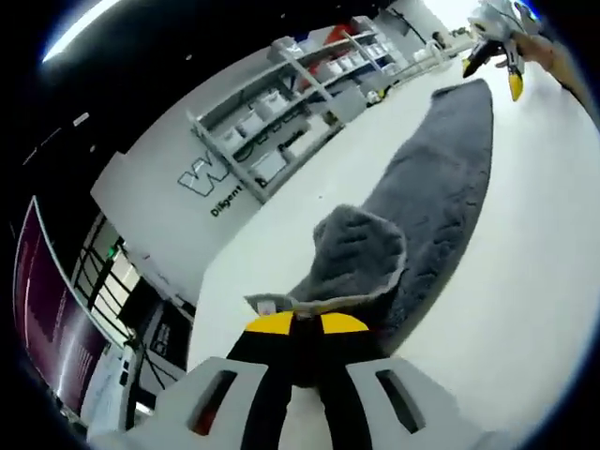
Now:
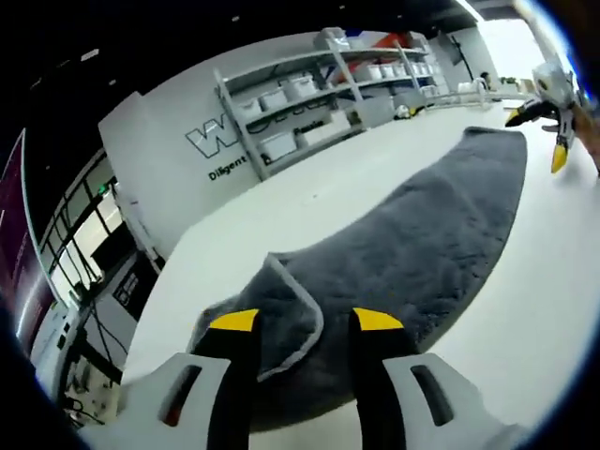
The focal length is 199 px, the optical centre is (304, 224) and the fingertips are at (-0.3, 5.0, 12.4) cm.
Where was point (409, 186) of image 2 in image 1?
[397, 159]
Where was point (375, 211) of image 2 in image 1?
[378, 187]
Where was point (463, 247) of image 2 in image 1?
[454, 187]
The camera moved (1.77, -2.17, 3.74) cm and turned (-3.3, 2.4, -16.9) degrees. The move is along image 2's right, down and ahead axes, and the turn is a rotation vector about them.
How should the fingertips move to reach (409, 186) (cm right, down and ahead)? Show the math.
Match in image 1: (397, 159)
Lens distortion: too large to triangulate
Depth by eye: about 27.2 cm
Right of the camera: about 16.1 cm
Down from the camera: about -5.9 cm
Offset = (right, down, depth) - fingertips = (16.1, -5.9, 27.2) - (-0.3, 5.0, 12.4) = (16.4, -10.9, 14.8) cm
Between the fingers? no
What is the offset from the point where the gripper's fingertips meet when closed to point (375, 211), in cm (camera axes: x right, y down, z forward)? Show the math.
Match in image 1: (378, 187)
Lens distortion: small
Corrected for the turn = (378, 187) rotated by (3.3, -2.4, 16.9) degrees = (379, 198)
Parallax in y = 198 - 211 = -13 px
Pixels from centre = 198 - 224 = -26 px
Depth = (focal length * move down - pixels from centre * move ahead) / parallax = (199 * (-2.17) - (-26) * 3.74) / (-13) = (-431.83 - (-97.24)) / (-13) = -334.59 / (-13) = 25.7 cm
Right of the camera: about 9.6 cm
Down from the camera: about -1.7 cm
Offset = (right, down, depth) - fingertips = (9.6, -1.7, 25.7) - (-0.3, 5.0, 12.4) = (9.9, -6.7, 13.3) cm
Between the fingers? no
